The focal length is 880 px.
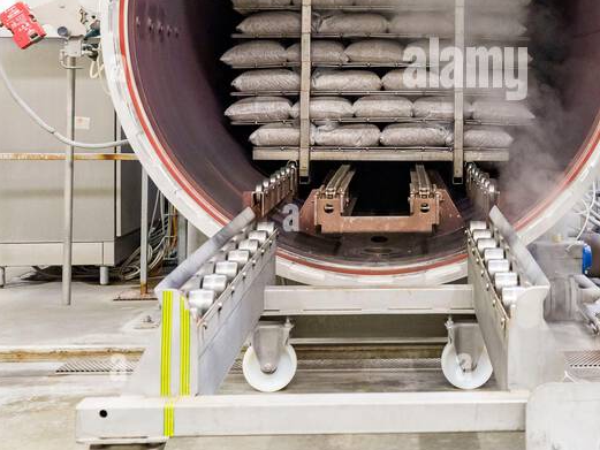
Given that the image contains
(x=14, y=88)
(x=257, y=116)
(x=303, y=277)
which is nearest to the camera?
(x=303, y=277)

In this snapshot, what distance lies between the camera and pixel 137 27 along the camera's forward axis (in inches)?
91.5

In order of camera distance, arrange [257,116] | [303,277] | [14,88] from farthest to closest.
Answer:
1. [14,88]
2. [257,116]
3. [303,277]

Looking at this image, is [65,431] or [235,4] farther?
[235,4]

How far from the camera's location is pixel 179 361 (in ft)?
5.12

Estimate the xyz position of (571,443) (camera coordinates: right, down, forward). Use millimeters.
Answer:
(440, 355, 1425)

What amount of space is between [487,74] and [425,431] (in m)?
1.71

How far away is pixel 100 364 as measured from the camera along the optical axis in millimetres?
2707

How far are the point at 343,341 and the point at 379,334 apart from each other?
10 cm

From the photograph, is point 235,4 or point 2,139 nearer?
point 235,4

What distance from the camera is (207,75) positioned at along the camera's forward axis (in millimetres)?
3048

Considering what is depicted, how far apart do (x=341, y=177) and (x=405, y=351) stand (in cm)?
58

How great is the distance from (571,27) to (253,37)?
107 centimetres

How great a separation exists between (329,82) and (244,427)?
149 centimetres

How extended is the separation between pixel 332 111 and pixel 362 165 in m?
0.73

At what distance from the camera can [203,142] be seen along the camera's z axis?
105 inches

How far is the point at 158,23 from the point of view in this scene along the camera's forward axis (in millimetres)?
2575

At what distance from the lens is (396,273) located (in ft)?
7.03

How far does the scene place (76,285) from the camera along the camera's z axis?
3869mm

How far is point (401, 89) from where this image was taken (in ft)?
9.15

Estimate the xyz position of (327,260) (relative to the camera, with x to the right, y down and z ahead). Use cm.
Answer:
(7, 9, 226)

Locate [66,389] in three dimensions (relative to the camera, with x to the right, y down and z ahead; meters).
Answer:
(-0.59, 0.42, 2.51)

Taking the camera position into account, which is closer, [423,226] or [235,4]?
[423,226]
